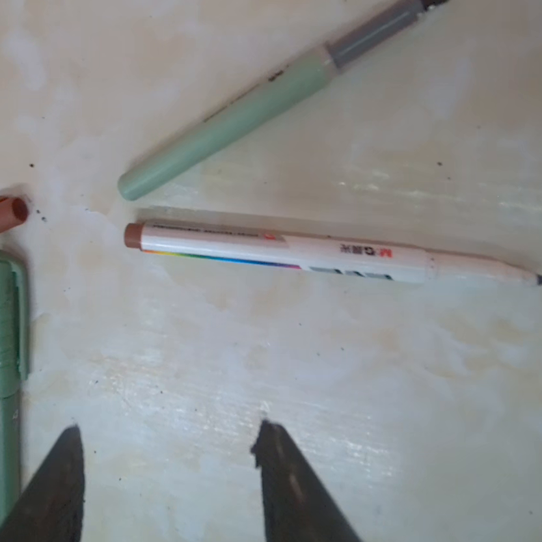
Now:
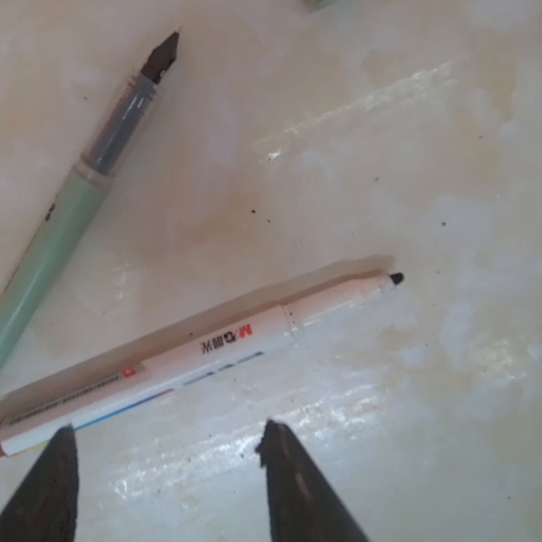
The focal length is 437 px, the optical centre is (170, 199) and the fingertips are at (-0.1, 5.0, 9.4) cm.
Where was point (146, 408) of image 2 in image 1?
[266, 271]
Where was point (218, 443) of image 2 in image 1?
[304, 333]
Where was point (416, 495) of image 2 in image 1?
[448, 463]
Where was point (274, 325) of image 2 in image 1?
[414, 261]
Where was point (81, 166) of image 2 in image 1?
[321, 51]
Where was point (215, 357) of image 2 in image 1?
[349, 259]
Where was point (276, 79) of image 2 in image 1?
[524, 62]
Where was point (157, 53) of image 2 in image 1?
out of view
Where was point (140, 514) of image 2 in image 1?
[209, 352]
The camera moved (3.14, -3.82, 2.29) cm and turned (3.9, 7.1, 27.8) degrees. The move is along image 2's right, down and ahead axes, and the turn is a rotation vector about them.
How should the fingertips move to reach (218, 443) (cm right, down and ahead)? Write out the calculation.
In image 1: (304, 333)
Lens distortion: small
Corrected for the turn = (304, 333) rotated by (-3.9, -7.1, -27.8) degrees = (303, 295)
Shift in y = 295 - 443 = -148 px
Pixels from centre = 295 - 199 = 96 px
Depth = (focal length * move down - pixels from centre * move ahead) / shift = (437 * (-3.82) - 96 * 2.29) / (-148) = (-1669.34 - 219.84) / (-148) = -1889.18 / (-148) = 12.8 cm
Right of the camera: about 1.4 cm
Down from the camera: about 6.7 cm
From the fingertips = (right, down, depth) - fingertips = (1.4, 6.7, 12.8) - (-0.1, 5.0, 9.4) = (1.5, 1.7, 3.4) cm
Between the fingers? no
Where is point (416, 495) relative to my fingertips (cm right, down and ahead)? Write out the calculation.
In image 1: (448, 463)
Lens distortion: small
Corrected for the turn = (448, 463) rotated by (-3.9, -7.1, -27.8) degrees = (476, 338)
Shift in y = 338 - 495 = -157 px
Pixels from centre = 338 - 199 = 139 px
Depth = (focal length * move down - pixels from centre * move ahead) / shift = (437 * (-3.82) - 139 * 2.29) / (-157) = (-1669.34 - 318.31) / (-157) = -1987.65 / (-157) = 12.7 cm
Right of the camera: about 7.2 cm
Down from the camera: about 8.1 cm
From the fingertips = (right, down, depth) - fingertips = (7.2, 8.1, 12.7) - (-0.1, 5.0, 9.4) = (7.3, 3.1, 3.3) cm
Between the fingers? no
